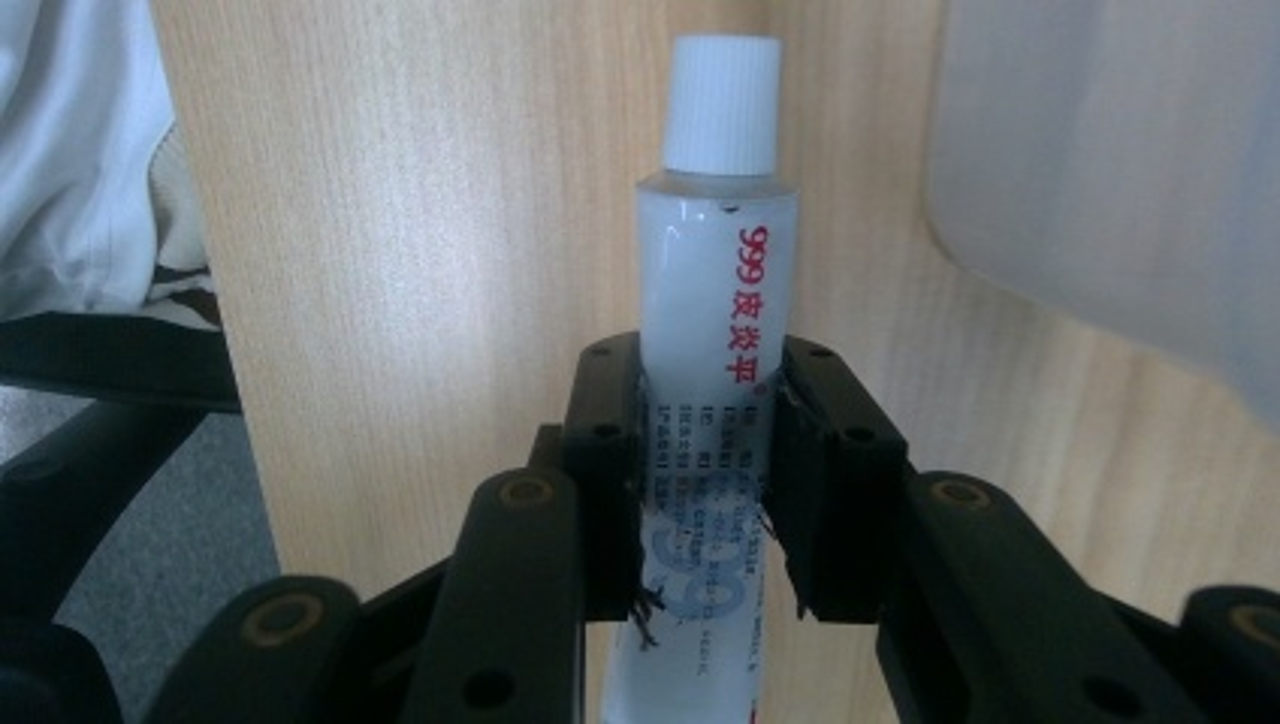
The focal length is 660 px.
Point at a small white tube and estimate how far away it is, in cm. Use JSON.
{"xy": [713, 203], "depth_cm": 8.0}
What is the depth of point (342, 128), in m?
0.153
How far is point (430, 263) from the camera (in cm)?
16.4
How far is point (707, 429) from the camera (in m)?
0.090
